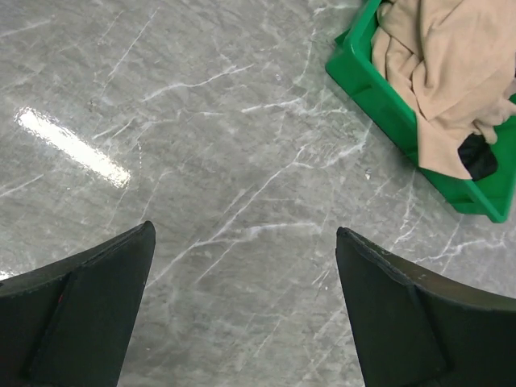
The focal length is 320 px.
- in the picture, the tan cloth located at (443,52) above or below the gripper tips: above
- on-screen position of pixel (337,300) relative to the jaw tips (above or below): below
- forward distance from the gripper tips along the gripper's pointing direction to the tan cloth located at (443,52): 32.1 cm
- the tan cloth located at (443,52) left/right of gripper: right
